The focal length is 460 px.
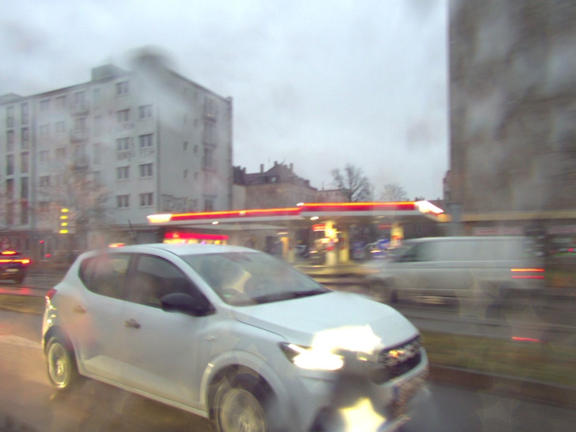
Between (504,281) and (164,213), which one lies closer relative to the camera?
(504,281)

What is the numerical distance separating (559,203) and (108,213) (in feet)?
132

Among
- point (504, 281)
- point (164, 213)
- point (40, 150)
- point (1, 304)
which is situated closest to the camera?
point (1, 304)

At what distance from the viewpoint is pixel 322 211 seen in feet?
105

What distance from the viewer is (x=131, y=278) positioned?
429cm

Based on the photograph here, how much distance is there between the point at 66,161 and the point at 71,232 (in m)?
14.1

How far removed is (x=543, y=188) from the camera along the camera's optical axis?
122 feet

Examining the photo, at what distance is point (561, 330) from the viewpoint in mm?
11768

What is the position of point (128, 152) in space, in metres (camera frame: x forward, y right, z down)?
(45.22, -15.77, -6.07)

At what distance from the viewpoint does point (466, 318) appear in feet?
42.0

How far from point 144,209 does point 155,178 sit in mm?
3221

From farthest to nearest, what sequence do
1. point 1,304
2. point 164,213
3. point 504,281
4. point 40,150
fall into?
point 40,150 → point 164,213 → point 504,281 → point 1,304

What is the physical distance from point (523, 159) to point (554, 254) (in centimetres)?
2892

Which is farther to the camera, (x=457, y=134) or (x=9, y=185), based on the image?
(x=9, y=185)

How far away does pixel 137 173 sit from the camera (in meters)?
44.5

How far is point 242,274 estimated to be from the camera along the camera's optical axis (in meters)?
4.82

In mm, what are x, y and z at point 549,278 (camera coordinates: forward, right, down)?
(12112, 6709, 1574)

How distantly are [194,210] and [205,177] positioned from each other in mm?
5377

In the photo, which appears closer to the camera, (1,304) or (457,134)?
(1,304)

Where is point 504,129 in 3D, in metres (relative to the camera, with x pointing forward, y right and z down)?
(38.68, 17.61, -6.83)

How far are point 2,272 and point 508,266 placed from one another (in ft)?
66.8

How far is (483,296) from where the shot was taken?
12637mm

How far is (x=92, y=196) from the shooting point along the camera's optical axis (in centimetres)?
4702
